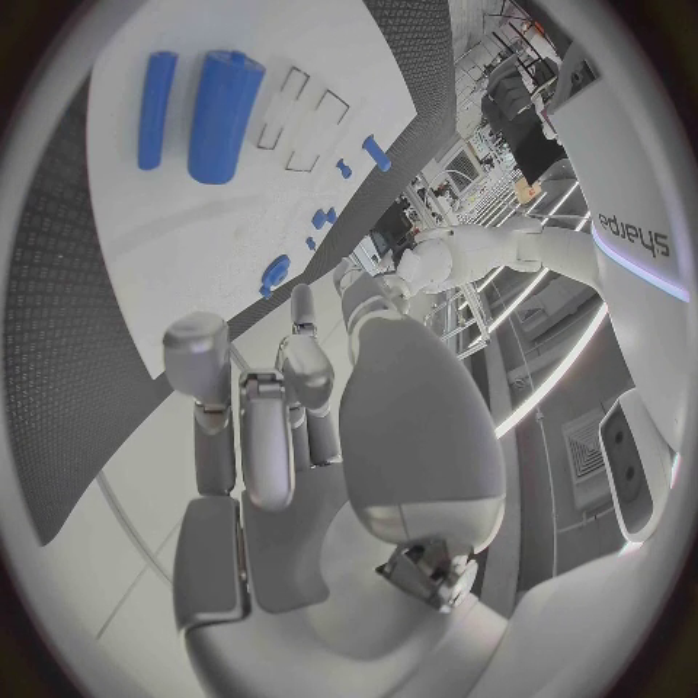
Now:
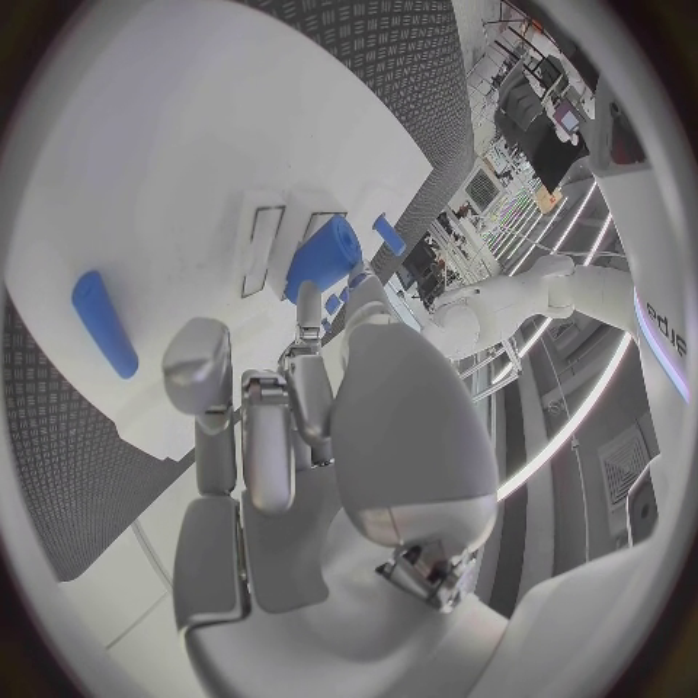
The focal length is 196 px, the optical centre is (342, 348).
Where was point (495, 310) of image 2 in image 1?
[467, 250]
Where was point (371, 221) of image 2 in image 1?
[362, 138]
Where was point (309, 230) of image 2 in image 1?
[321, 104]
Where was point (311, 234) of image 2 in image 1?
[321, 110]
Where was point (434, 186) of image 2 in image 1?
[415, 136]
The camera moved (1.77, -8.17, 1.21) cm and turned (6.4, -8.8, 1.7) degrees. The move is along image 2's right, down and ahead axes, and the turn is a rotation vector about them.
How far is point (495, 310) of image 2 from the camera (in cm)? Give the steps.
Match in image 1: (467, 250)
Lens distortion: too large to triangulate
Depth by eye ≈ 31.2 cm
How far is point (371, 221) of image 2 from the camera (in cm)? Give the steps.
Match in image 1: (362, 138)
Lens distortion: too large to triangulate
Depth by eye ≈ 21.2 cm
